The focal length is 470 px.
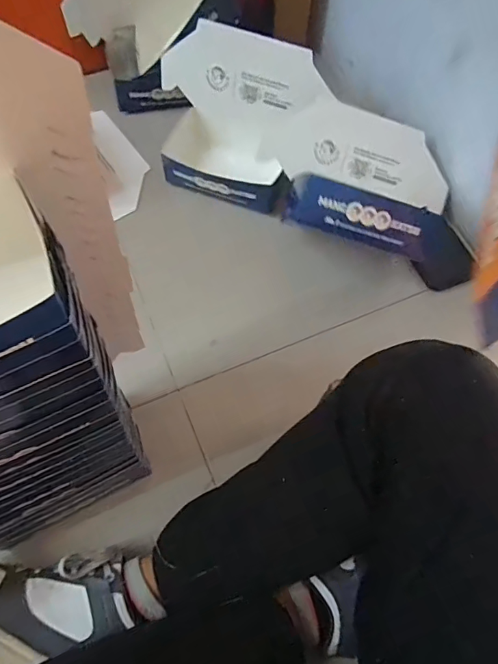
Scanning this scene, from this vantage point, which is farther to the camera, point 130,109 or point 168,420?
point 130,109

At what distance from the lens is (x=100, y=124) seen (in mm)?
795

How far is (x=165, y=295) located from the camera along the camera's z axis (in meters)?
0.663

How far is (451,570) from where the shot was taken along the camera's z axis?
38.5 centimetres

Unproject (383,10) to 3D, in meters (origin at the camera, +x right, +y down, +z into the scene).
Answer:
(0.204, -0.488, 0.708)

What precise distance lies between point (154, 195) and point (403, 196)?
376 mm

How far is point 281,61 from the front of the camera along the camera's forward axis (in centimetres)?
64.9

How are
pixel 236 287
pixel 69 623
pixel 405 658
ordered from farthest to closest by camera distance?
1. pixel 236 287
2. pixel 69 623
3. pixel 405 658

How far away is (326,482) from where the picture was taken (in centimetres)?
44.9

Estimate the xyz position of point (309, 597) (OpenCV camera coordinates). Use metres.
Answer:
(0.058, 0.252, 0.443)

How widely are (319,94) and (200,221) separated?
0.806 ft

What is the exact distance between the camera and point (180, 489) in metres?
0.545

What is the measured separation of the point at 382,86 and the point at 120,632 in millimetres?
831

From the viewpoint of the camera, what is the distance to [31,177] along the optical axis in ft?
1.023

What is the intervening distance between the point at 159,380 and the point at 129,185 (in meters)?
0.332

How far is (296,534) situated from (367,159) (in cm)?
51.7

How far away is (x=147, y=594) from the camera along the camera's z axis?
440 mm

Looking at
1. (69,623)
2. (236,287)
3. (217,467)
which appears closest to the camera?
(69,623)

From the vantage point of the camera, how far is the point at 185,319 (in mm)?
644

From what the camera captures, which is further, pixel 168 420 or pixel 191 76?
pixel 191 76

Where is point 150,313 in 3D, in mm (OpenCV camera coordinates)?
(-138, -26, 651)

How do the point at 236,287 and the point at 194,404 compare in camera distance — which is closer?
the point at 194,404

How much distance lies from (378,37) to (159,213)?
1.460ft
